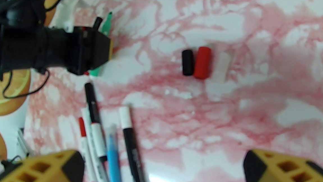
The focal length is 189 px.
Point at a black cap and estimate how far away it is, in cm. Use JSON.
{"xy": [187, 62], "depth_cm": 22.8}
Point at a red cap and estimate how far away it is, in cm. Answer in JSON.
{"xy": [202, 62], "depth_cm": 21.6}
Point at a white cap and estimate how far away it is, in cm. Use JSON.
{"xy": [224, 64], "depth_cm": 21.5}
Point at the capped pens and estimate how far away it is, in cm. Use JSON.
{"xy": [115, 159], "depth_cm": 24.8}
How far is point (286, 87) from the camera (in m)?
0.169
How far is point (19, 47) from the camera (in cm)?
16.1
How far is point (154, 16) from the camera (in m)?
0.296
